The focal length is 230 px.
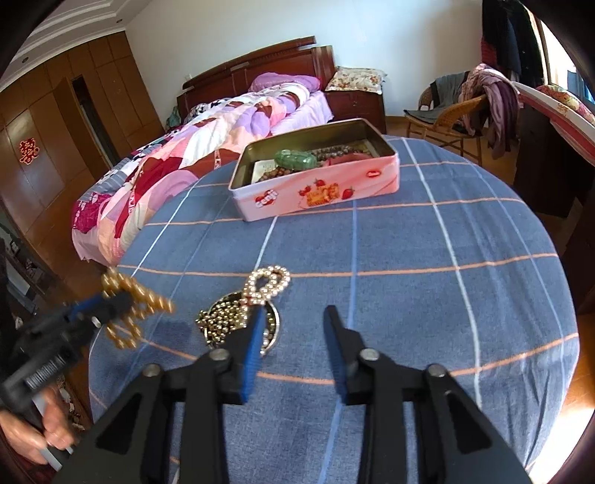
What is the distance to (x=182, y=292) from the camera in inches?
8.63

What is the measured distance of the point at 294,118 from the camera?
1227mm

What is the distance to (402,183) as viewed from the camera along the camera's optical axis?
0.814 feet

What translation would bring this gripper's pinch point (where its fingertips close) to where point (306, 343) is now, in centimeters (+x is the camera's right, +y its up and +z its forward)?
(1.0, -2.6, 2.3)

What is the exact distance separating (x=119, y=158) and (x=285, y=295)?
3397 mm

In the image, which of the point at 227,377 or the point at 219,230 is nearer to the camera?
the point at 227,377

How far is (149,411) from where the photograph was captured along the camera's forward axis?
0.043 m

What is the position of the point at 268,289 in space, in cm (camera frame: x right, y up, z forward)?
(-1.7, -2.8, 17.9)

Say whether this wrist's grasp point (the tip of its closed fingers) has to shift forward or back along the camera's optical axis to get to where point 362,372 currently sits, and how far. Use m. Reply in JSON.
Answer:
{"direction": "back", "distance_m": 0.062}

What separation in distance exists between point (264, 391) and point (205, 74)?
3.095m

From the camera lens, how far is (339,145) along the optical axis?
1.125ft

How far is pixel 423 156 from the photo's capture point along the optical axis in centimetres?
27.2

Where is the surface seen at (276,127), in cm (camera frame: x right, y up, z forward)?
(-7.2, 66.1, 105.8)

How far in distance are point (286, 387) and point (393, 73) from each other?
8.347 feet

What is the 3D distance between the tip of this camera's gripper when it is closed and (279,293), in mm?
61

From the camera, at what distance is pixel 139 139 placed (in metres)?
2.491

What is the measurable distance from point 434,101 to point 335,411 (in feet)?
5.287

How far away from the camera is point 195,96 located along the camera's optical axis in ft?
7.134

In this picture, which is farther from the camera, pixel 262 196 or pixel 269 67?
pixel 269 67

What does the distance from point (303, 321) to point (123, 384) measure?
7.30 inches

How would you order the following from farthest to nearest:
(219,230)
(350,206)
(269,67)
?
(269,67) → (219,230) → (350,206)

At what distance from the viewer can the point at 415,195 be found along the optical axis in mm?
228

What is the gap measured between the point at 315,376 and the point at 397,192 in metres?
0.215

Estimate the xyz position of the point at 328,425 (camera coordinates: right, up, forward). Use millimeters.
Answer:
(23, -103, 107)

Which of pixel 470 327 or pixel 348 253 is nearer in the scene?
pixel 470 327

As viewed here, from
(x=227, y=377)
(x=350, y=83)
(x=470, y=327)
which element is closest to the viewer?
(x=227, y=377)

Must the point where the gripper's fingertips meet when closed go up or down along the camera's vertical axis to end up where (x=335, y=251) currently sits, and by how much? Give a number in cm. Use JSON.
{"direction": "up", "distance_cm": 3.9}
